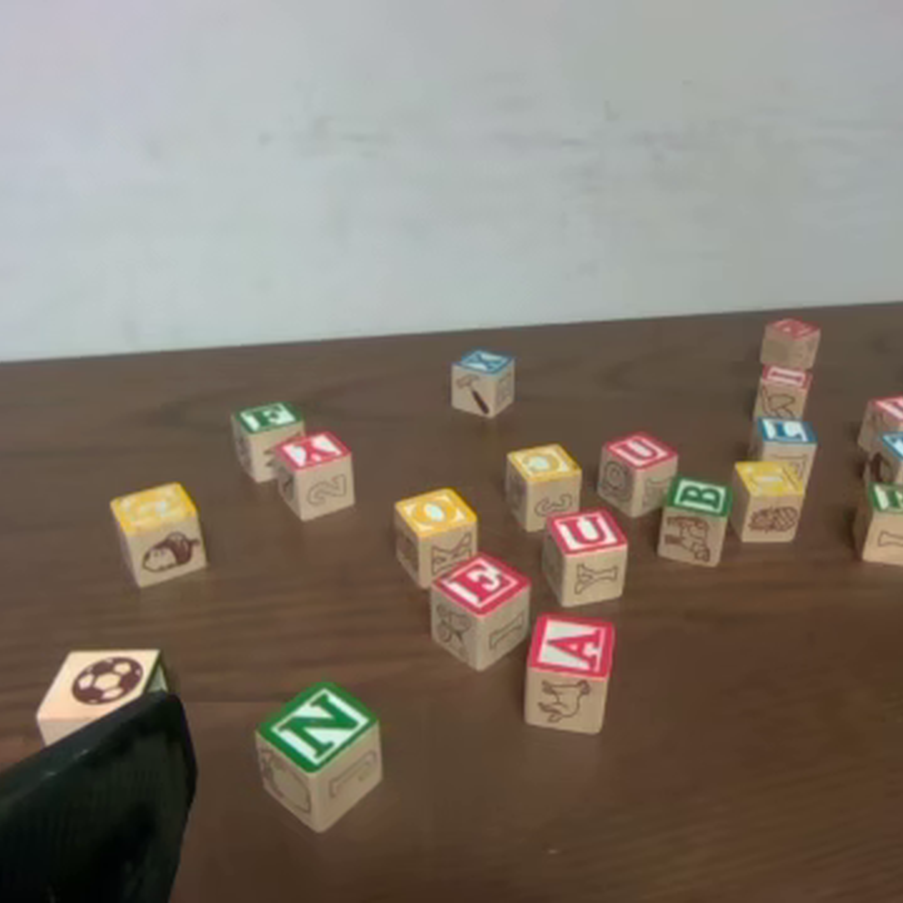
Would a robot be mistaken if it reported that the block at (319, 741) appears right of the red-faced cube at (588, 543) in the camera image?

yes

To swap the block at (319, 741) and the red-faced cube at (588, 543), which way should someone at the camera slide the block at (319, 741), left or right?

right

